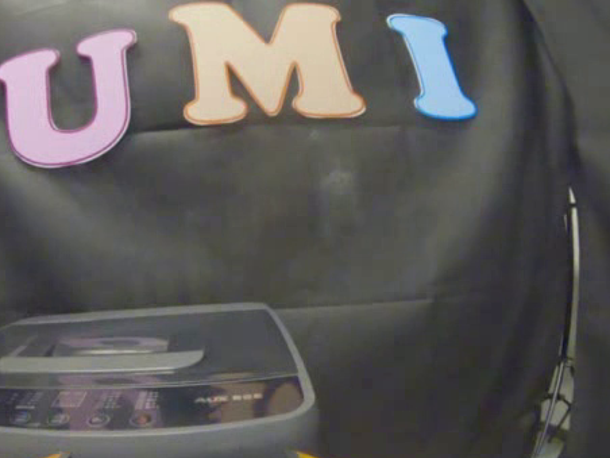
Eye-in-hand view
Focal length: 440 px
Q1. the camera and the spot at (383, 27) more than 200 cm apart?
[a] Yes
[b] No
A1. [b]

Q2. How far is the spot at (514, 416) from where the picture was taken?
[a] 156.1 cm
[b] 45.2 cm
[c] 24.3 cm
[d] 84.0 cm
A2. [d]

Q3. Report the depth value at the spot at (174, 185).
[a] 47.6 cm
[b] 72.7 cm
A3. [b]

Q4. So is the spot at (220, 380) further from the camera than 40 cm, would you say?
[a] Yes
[b] No
A4. [b]

